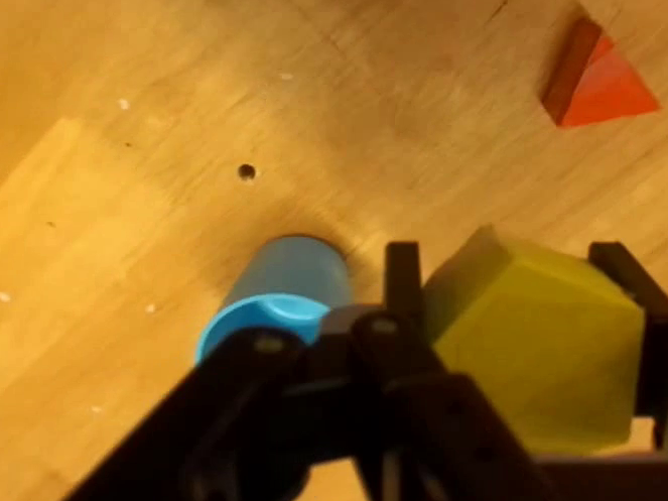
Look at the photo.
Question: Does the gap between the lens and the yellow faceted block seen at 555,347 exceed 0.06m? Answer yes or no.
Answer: yes

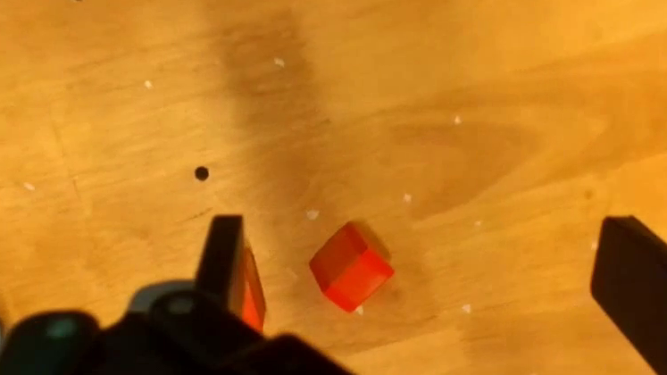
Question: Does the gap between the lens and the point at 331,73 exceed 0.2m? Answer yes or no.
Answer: yes

